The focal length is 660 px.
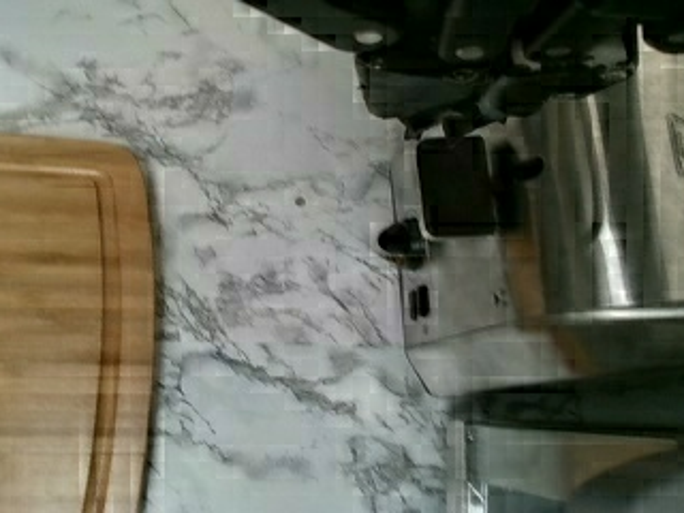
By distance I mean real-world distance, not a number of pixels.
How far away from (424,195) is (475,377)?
9.6 centimetres

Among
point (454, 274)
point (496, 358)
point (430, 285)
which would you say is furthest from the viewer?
point (430, 285)

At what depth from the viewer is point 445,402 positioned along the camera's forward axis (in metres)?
0.384

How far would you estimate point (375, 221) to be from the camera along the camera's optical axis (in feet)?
1.309

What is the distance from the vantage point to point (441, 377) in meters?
0.327

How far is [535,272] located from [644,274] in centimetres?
3.5

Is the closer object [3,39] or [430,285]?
[430,285]

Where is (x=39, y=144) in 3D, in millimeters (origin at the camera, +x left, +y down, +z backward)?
(164, -61, -353)

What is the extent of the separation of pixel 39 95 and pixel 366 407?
26.1cm

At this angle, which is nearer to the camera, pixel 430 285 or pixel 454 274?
pixel 454 274

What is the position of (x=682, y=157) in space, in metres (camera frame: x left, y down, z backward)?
(-0.113, -0.033, -0.223)

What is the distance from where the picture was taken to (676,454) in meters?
0.189

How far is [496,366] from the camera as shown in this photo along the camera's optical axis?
0.268m

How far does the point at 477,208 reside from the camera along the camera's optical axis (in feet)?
0.795

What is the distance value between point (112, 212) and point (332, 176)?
13.0 cm

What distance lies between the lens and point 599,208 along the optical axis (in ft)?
0.736

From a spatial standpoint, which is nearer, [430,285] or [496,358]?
[496,358]

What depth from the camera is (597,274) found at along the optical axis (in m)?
0.224

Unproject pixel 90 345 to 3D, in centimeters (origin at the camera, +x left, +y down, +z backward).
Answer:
(12.9, 4.6, -33.7)

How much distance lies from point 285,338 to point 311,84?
0.159 m

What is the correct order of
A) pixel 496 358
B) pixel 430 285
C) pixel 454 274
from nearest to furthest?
pixel 496 358 → pixel 454 274 → pixel 430 285

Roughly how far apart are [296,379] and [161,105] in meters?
0.180

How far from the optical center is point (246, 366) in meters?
0.367
